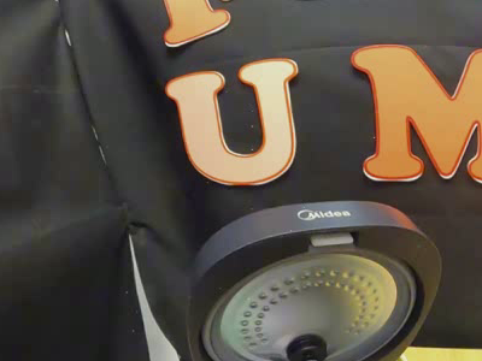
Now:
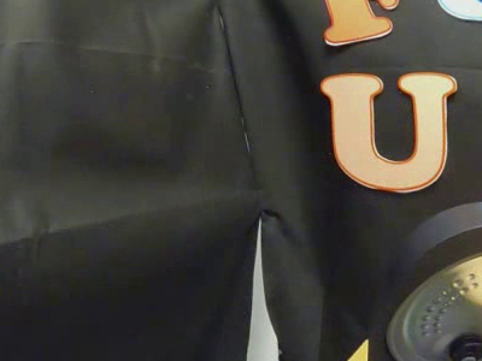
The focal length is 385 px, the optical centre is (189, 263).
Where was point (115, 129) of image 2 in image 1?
out of view
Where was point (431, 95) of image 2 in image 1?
[273, 82]
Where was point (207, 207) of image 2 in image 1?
[67, 231]
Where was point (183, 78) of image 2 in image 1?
[25, 106]
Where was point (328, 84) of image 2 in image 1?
[172, 87]
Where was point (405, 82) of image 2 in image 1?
[245, 73]
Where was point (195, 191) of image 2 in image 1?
[52, 217]
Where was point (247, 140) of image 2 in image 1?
[103, 154]
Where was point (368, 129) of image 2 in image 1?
[215, 126]
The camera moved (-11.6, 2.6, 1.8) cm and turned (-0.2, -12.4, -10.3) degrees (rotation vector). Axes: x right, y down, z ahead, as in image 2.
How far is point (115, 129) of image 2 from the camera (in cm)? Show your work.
In image 1: out of view, so can't triangulate
Depth by eye ≈ 67.7 cm
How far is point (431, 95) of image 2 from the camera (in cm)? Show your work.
In image 1: (273, 82)
Lens distortion: too large to triangulate
Depth by eye ≈ 63.2 cm
